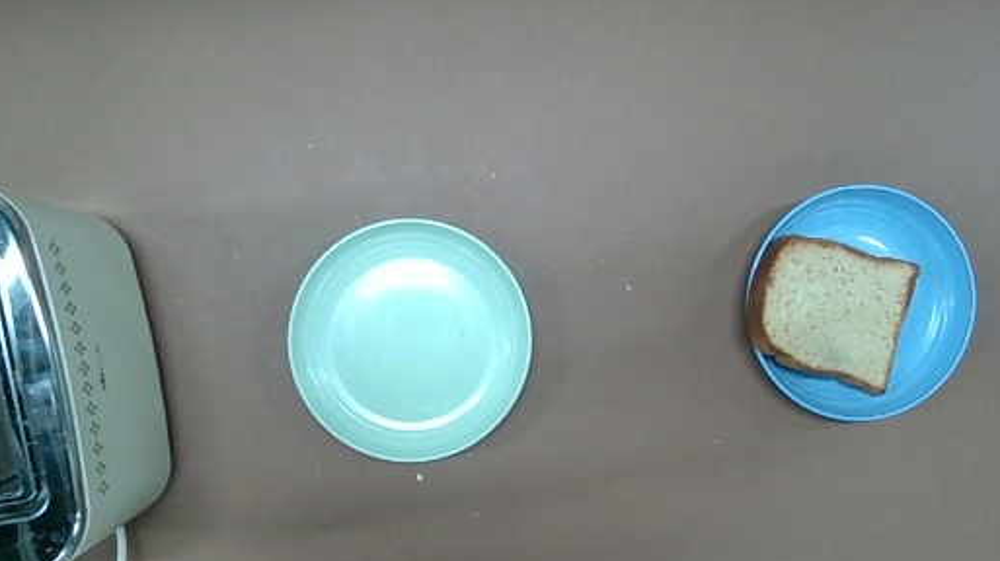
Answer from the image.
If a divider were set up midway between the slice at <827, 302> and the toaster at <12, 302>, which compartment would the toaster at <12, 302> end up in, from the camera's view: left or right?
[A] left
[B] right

A

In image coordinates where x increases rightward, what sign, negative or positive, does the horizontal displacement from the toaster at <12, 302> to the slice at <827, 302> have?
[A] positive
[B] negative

A

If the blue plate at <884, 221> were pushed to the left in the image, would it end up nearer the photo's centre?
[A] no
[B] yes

B

